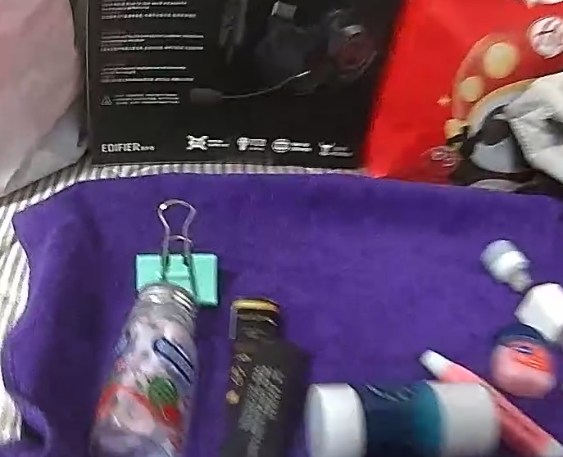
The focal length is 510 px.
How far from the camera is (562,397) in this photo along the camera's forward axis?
0.776 ft

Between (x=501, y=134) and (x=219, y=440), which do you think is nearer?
(x=219, y=440)

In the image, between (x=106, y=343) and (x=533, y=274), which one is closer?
(x=106, y=343)

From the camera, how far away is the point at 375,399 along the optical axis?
184 mm

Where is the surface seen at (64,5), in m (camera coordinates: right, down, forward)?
(-0.137, -0.150, 0.279)

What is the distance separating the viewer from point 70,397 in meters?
0.184

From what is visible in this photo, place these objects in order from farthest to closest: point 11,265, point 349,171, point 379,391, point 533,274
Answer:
point 349,171, point 533,274, point 11,265, point 379,391

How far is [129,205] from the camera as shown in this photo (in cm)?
28.5

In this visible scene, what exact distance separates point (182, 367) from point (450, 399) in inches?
4.37

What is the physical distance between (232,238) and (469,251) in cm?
15.9

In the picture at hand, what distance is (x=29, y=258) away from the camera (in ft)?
0.814

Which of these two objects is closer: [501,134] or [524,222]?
[524,222]

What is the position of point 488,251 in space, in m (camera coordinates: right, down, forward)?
(0.134, 0.011, 0.312)

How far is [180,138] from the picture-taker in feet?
1.206

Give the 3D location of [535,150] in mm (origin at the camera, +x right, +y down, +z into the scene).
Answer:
(181, -66, 334)

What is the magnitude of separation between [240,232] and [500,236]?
7.12 inches

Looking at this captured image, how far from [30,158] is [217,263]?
16.9 cm

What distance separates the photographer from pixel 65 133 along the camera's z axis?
34.2cm

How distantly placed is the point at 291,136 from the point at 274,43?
0.076 m

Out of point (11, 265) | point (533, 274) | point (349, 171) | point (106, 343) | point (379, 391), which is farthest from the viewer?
point (349, 171)

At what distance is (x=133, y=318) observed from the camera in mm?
208

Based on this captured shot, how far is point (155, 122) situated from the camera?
14.02 inches

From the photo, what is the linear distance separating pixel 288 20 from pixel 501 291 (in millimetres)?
228
